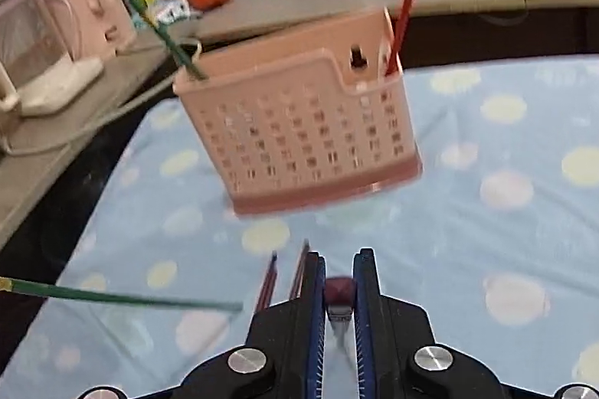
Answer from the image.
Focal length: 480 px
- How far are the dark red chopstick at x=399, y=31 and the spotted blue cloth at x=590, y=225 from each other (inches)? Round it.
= 9
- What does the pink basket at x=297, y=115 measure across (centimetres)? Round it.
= 18
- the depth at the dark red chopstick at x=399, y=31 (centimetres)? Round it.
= 39
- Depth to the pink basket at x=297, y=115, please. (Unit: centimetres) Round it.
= 38
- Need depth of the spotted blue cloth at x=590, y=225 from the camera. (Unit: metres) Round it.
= 0.33
